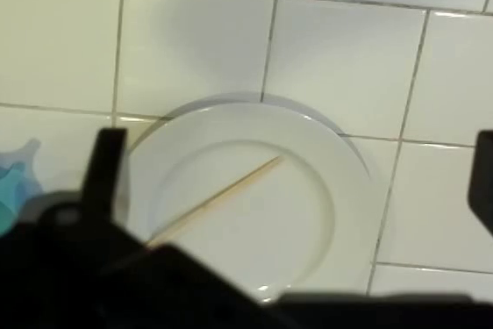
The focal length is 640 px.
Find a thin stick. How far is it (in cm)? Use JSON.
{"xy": [260, 172], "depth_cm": 49.6}
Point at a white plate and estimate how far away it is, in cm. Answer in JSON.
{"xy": [287, 235], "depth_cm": 51.4}
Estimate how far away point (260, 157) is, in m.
0.49
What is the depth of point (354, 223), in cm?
50.3
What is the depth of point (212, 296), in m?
0.09
